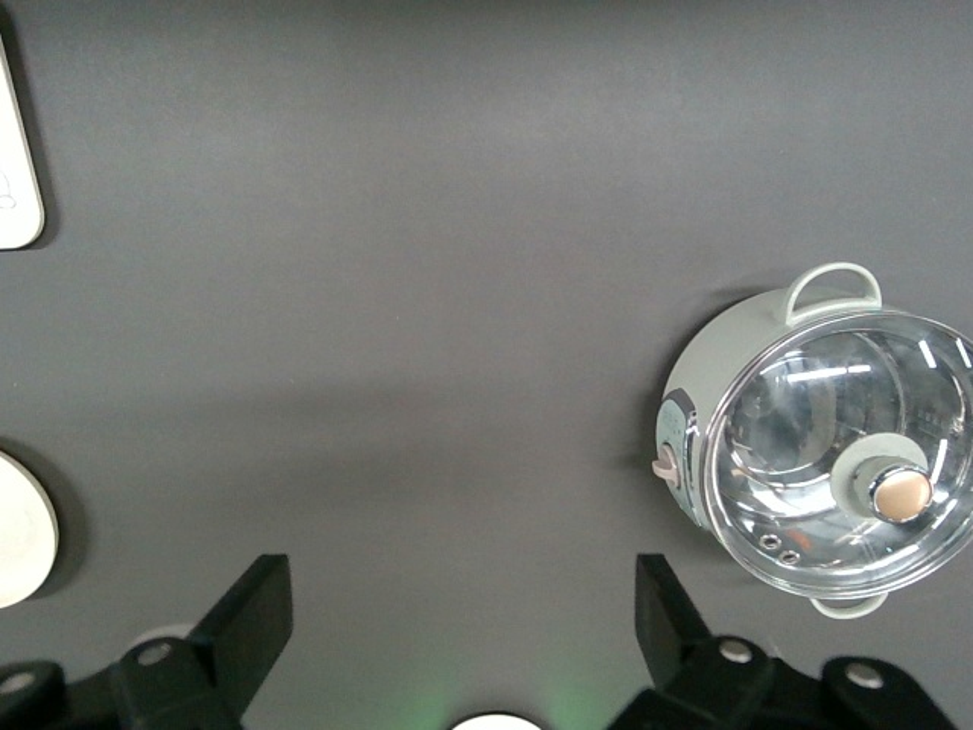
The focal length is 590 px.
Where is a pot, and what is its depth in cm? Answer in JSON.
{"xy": [814, 440], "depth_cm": 53.3}
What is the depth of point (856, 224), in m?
0.535
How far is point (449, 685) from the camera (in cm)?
67.5
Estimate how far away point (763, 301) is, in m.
0.511
